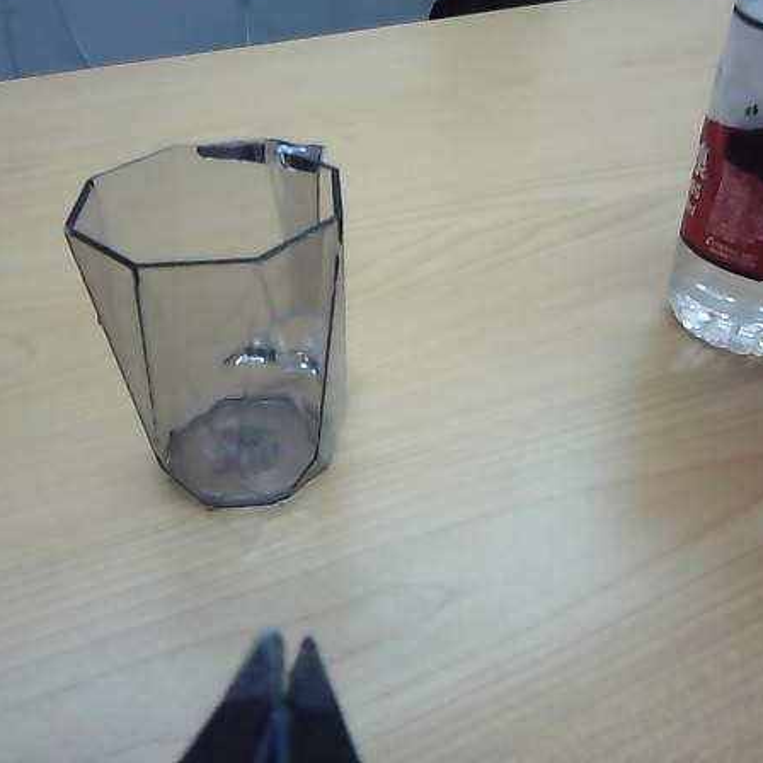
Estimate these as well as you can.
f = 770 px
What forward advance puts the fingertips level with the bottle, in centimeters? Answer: 21.4 cm forward.
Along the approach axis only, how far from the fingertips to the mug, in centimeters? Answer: Roughly 12.5 cm ahead of the tips.
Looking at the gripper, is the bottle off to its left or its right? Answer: That's right.
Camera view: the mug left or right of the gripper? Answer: Left, judging by the image.
